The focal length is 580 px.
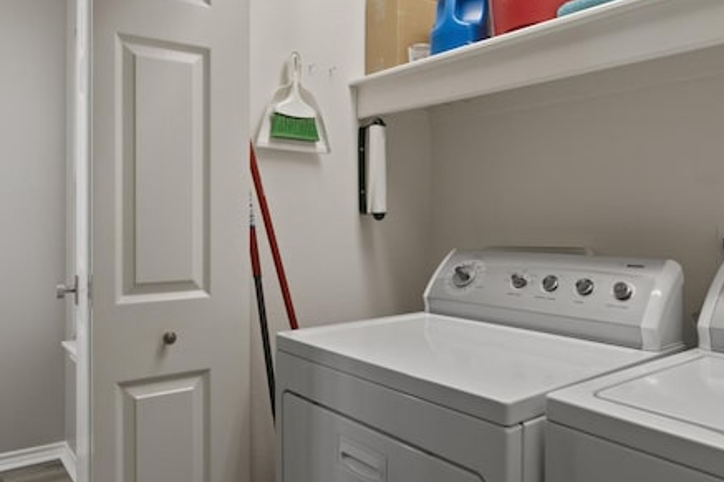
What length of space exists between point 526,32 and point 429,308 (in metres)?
0.87

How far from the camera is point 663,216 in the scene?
1648mm

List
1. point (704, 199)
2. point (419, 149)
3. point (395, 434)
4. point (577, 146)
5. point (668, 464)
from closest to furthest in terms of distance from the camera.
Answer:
point (668, 464) → point (395, 434) → point (704, 199) → point (577, 146) → point (419, 149)

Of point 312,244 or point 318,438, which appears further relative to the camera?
point 312,244

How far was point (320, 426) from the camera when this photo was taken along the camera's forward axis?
4.47ft

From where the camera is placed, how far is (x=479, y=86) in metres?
1.66

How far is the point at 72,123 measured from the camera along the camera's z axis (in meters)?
2.92

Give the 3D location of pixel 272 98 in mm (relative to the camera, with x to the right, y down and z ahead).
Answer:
(-298, -472, 1890)

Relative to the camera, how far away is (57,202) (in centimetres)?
294

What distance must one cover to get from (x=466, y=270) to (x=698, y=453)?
1.05m

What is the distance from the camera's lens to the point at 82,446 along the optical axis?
5.52 feet

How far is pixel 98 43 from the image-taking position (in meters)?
1.45

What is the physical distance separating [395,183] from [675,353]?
46.1 inches

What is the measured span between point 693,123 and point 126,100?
1.53 m

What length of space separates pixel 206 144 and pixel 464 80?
0.78 meters

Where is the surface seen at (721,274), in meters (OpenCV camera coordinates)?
(0.84, 0.08, 1.37)

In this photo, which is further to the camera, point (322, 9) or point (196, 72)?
point (322, 9)

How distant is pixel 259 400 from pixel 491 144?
121cm

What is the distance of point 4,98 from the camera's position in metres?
2.78

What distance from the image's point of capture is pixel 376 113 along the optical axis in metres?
2.05

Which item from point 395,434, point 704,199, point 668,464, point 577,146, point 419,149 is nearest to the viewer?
point 668,464

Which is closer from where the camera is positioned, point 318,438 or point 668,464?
point 668,464

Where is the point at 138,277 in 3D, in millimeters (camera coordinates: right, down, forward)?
(-606, 98, 1540)
